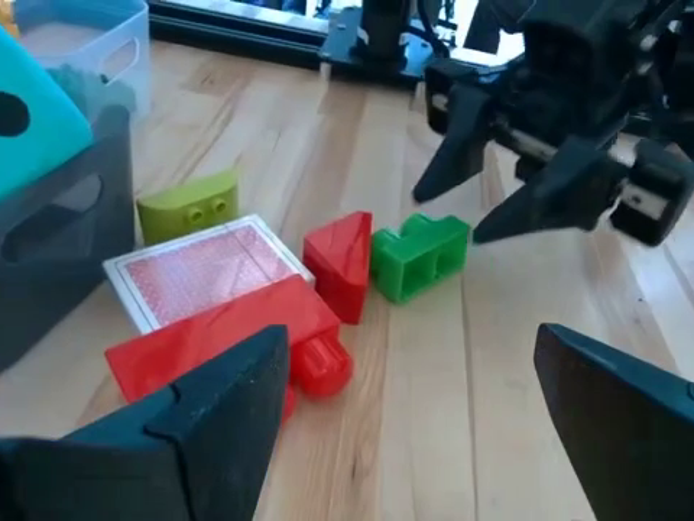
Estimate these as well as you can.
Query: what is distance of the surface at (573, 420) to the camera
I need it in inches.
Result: approximately 3.4 inches
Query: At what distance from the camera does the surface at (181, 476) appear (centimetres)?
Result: approximately 6.0 centimetres
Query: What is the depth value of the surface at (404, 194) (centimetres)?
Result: approximately 36.6 centimetres
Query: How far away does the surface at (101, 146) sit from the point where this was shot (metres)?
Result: approximately 0.224 metres
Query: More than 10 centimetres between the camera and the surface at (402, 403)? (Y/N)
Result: Y
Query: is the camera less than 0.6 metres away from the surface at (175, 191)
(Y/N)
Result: Y
